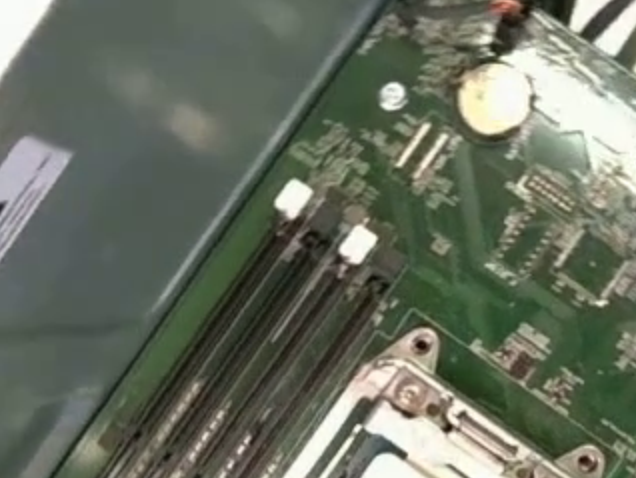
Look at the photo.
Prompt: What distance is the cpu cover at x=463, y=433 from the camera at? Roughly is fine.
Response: about 21 centimeters

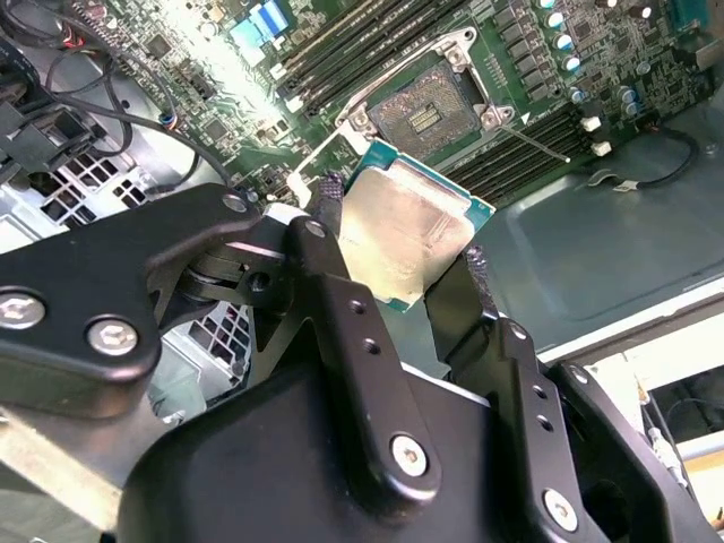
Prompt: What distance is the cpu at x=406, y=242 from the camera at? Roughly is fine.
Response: about 15 centimeters

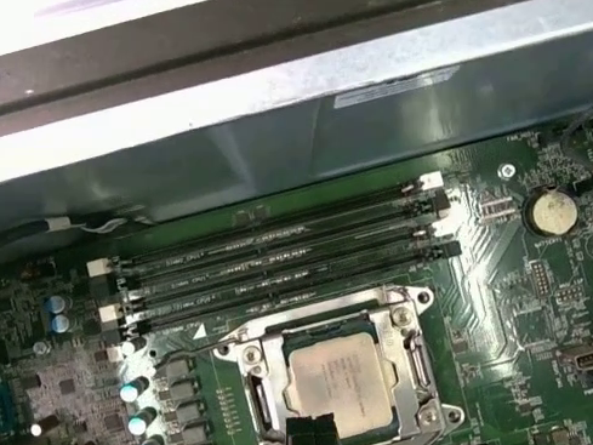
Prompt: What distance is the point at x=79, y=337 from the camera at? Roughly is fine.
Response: about 22 centimeters

